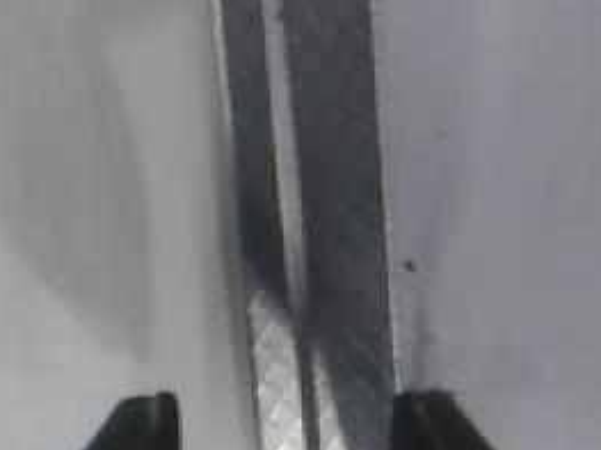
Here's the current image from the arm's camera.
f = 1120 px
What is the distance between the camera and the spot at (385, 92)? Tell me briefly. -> Approximately 4.8 inches.
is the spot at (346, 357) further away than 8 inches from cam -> nope
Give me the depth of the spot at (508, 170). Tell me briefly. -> Its depth is about 5.0 inches.
